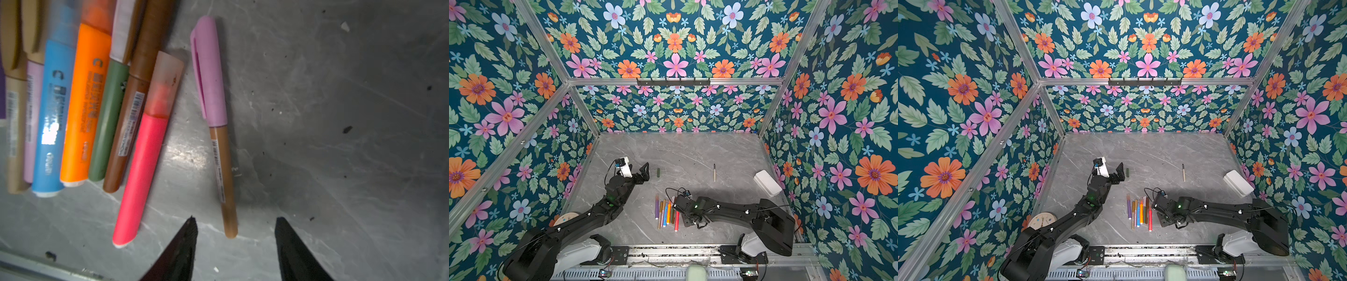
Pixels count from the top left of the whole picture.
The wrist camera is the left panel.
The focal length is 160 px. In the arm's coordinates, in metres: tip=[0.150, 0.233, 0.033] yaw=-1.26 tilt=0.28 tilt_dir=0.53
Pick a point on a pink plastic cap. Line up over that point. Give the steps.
Pink plastic cap: at (213, 80)
Going straight down, the gripper lands at: (234, 206)
Gap right in the image: about -0.012 m
Gap up in the image: about 0.081 m
Image right, in the arm's axes = (cos(yaw), sin(yaw)) = (cos(-1.26), sin(-1.26)) = (0.306, -0.952)
Image up, in the arm's axes = (-sin(yaw), cos(yaw)) = (0.952, 0.306)
Move = gap right * image right + gap up * image up = -0.012 * (0.306, -0.952) + 0.081 * (0.952, 0.306) = (0.073, 0.036) m
New position = tip + move = (0.150, 0.233) + (0.073, 0.036) = (0.223, 0.269) m
Distance to move = sqrt(0.073^2 + 0.036^2) = 0.081 m
Lined up to begin with (within 0.02 m)? 0.081 >= 0.02, so no
